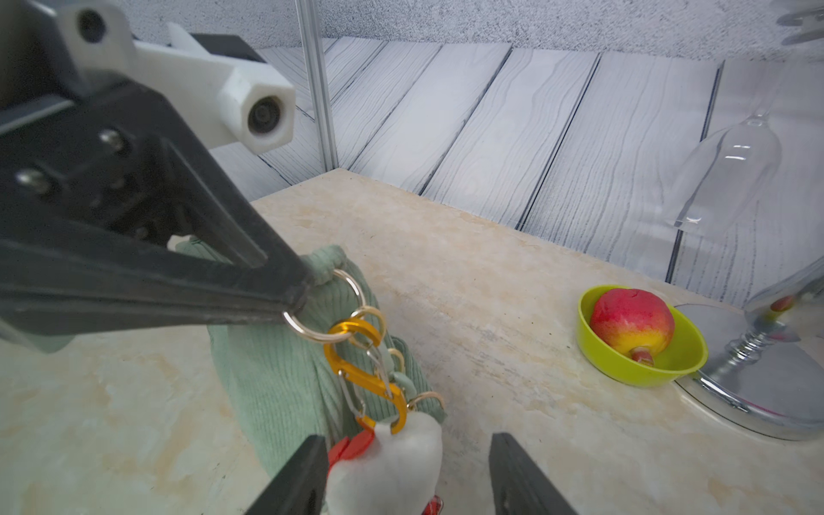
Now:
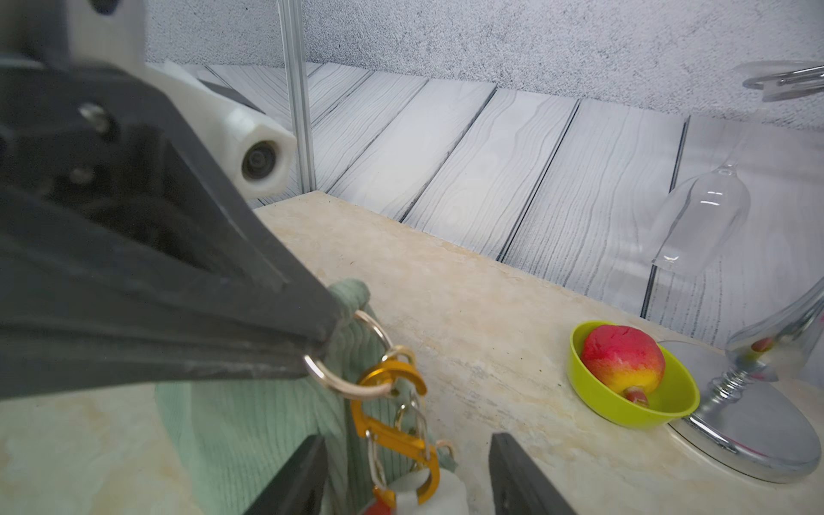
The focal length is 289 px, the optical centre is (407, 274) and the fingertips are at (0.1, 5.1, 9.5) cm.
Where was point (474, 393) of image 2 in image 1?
[483, 353]
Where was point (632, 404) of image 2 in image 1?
[636, 363]
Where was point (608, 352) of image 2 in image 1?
[615, 315]
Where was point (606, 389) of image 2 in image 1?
[610, 349]
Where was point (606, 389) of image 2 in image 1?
[610, 350]
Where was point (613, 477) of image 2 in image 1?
[613, 428]
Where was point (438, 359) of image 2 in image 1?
[451, 324]
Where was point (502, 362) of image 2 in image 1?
[513, 326]
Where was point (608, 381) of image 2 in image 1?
[614, 342]
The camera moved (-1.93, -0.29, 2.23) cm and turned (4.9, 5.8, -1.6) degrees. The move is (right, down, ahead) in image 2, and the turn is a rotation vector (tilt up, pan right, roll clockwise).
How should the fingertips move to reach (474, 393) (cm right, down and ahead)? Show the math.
Match in image 1: (483, 353)
Lens distortion: small
Without the rotation = (483, 353) rotated by (-4.9, -5.8, 1.6) degrees = (451, 380)
Shift in x = 451 - 474 = -23 px
Pixels from centre = 451 - 407 = 44 px
Depth = (focal length · move right - pixels from centre · move ahead) / shift = (289 · (-1.93) - 44 · 2.23) / (-23) = (-557.77 - 98.12) / (-23) = -655.89 / (-23) = 28.5 cm
Right of the camera ≈ 6.5 cm
Down from the camera ≈ 10.9 cm
Offset = (right, down, depth) - fingertips = (6.5, 10.9, 28.5) - (0.1, 5.1, 9.5) = (6.4, 5.8, 19.0) cm
If I closed now, would that point be between the fingertips? no
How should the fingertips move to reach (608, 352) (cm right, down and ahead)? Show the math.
Match in image 1: (615, 315)
Lens distortion: small
Without the rotation = (615, 315) rotated by (-4.9, -5.8, 1.6) degrees = (575, 342)
Shift in x = 575 - 608 = -33 px
Pixels from centre = 575 - 407 = 168 px
Depth = (focal length · move right - pixels from centre · move ahead) / shift = (289 · (-1.93) - 168 · 2.23) / (-33) = (-557.77 - 374.64) / (-33) = -932.41 / (-33) = 28.3 cm
Right of the camera ≈ 19.7 cm
Down from the camera ≈ 7.2 cm
Offset = (right, down, depth) - fingertips = (19.7, 7.2, 28.3) - (0.1, 5.1, 9.5) = (19.6, 2.1, 18.8) cm
If I closed now, would that point be between the fingertips? no
